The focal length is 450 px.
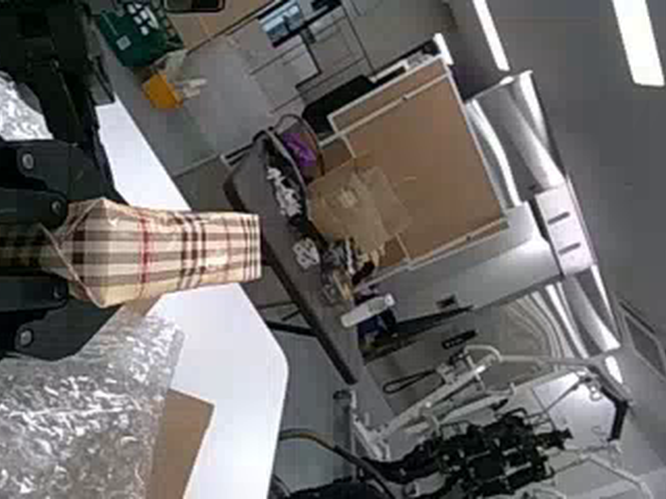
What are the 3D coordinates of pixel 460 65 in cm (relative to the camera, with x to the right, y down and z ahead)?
(170.9, -247.4, 609.8)

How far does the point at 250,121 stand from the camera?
3.415 meters

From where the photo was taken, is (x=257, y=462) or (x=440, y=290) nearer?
(x=257, y=462)

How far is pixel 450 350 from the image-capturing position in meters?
4.674

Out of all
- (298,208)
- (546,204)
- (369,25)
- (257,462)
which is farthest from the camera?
(369,25)

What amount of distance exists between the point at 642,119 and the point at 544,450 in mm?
2231

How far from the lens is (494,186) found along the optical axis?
3.492 metres

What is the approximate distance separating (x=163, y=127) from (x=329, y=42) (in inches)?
146.90

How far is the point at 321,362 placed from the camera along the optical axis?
11.421ft

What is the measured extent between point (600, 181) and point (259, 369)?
14.096ft

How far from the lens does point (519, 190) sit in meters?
3.920

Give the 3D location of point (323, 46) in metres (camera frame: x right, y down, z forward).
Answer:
(-0.128, -2.650, 5.866)

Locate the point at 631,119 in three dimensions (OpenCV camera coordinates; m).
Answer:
(2.061, -0.901, 3.180)

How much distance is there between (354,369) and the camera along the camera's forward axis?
149.8cm

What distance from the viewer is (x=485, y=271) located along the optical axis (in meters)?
5.388

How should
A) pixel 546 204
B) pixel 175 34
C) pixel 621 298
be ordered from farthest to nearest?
pixel 621 298, pixel 546 204, pixel 175 34

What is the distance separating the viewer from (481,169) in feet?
11.270

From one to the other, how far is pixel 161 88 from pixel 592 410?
226.86 inches

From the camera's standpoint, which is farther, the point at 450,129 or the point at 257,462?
the point at 450,129

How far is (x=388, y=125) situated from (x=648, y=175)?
6.219 ft

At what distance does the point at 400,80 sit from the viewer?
10.420 feet

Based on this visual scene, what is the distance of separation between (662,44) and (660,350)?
122.70 inches
